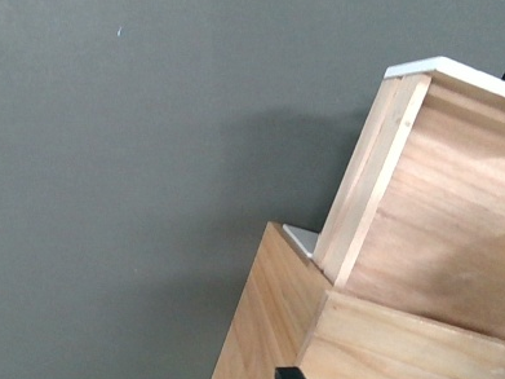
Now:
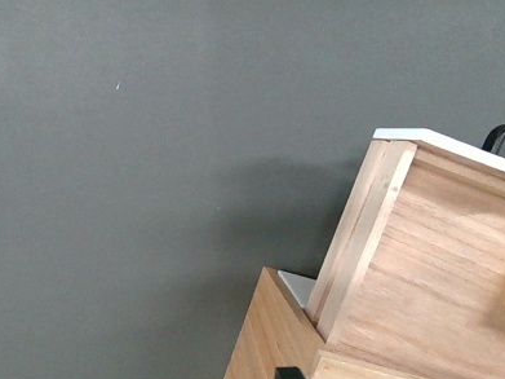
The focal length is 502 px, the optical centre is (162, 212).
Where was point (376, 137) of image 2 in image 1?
[387, 76]
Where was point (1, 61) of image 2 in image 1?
out of view
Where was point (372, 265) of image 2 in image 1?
[381, 210]
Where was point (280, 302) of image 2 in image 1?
[286, 252]
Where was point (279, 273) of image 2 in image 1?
[284, 227]
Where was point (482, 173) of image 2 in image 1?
[499, 110]
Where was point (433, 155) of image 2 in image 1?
[448, 90]
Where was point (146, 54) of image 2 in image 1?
out of view
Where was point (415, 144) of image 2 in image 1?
[429, 76]
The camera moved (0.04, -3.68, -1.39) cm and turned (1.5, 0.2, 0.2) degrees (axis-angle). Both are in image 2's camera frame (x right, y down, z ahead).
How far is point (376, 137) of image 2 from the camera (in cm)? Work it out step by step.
Match in image 1: (387, 76)
Lens distortion: small
Without the rotation = (387, 76) rotated by (-1.5, -0.2, -0.2) degrees = (383, 89)
Parallax in y = 89 - 137 = -48 px
Pixels from centre = 89 - 212 = -123 px
Depth = (focal length · move down - pixels from centre · move ahead) / parallax = (502 · (-3.68) - (-123) · (-1.39)) / (-48) = (-1847.36 - 170.97) / (-48) = -2018.33 / (-48) = 42.0 cm
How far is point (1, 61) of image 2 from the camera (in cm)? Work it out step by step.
Match in image 1: out of view, so can't triangulate
Depth by eye ≈ 51.7 cm
